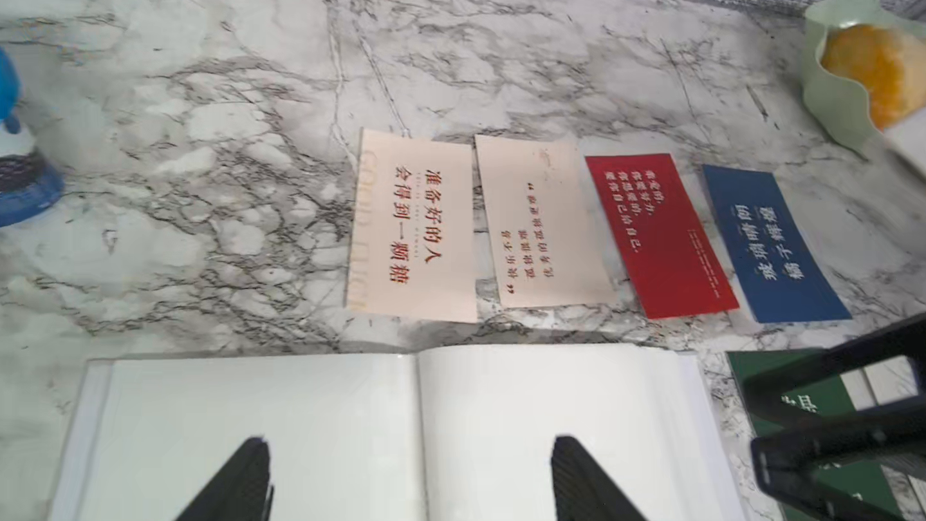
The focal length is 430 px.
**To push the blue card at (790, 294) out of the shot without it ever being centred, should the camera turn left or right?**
left

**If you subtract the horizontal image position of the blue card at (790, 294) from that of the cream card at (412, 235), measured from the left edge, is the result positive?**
no

